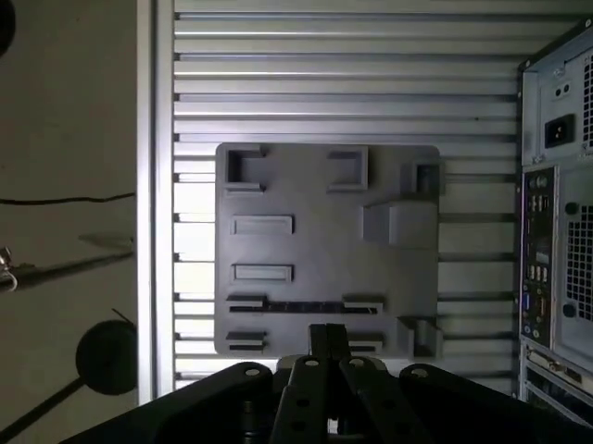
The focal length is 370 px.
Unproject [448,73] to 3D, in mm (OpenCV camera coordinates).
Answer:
(149, -150, 357)

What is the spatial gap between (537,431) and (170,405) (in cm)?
8.9

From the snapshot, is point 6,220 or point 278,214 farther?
point 6,220

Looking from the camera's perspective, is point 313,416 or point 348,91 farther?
point 348,91

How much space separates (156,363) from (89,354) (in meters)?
0.953

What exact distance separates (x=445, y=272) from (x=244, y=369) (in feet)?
0.975

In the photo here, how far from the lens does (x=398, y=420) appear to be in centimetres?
8.1

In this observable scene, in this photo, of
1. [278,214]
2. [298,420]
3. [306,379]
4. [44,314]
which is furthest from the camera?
[44,314]

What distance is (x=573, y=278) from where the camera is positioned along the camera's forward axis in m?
0.284

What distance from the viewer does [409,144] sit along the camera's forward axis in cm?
35.8

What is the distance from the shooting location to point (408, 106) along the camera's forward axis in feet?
1.174

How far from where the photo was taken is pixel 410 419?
0.082 metres

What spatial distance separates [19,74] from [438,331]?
1440mm

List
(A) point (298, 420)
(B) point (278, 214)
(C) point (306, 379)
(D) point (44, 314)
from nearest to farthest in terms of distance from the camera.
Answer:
(A) point (298, 420) < (C) point (306, 379) < (B) point (278, 214) < (D) point (44, 314)

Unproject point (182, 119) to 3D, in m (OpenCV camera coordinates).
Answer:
(-0.113, -0.105, 0.360)

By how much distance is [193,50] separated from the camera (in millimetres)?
359

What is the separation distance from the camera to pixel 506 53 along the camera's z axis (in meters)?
0.356

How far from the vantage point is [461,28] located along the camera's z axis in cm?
35.5

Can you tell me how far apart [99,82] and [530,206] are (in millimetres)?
1266

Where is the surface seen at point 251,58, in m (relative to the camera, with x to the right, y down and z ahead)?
(-0.045, -0.165, 0.359)

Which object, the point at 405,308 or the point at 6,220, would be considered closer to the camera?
the point at 405,308

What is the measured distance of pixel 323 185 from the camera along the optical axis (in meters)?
0.352

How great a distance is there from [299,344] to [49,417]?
125.0 cm
